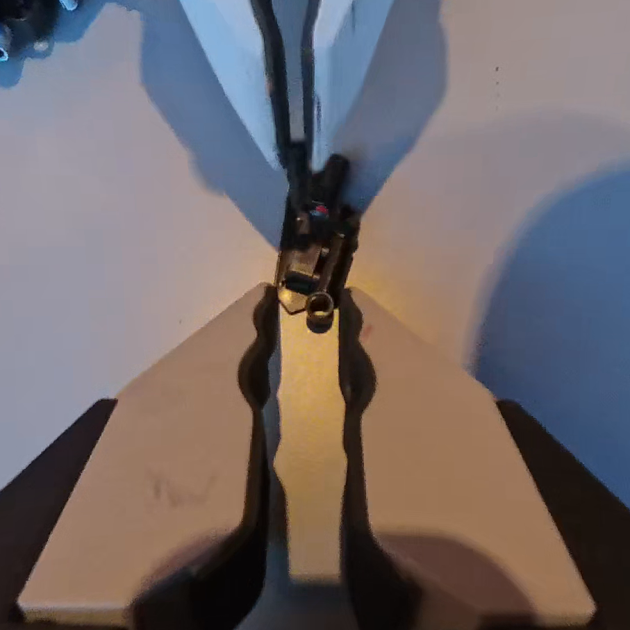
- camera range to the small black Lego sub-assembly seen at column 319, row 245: 0.145 m
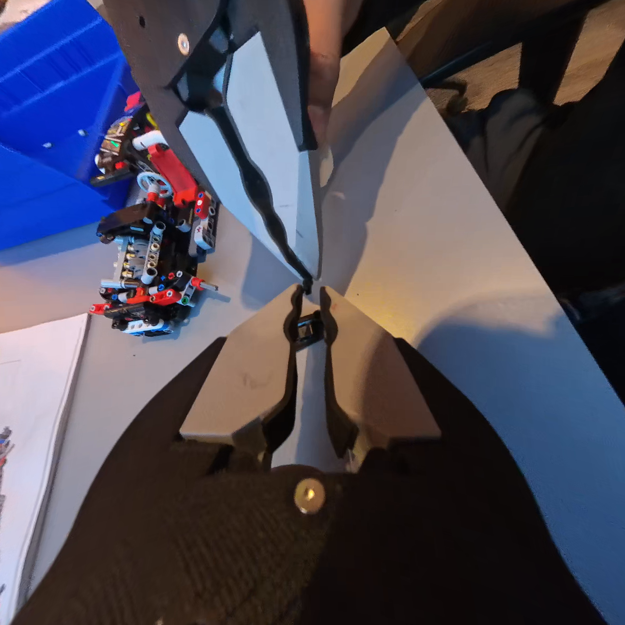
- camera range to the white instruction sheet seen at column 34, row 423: 0.230 m
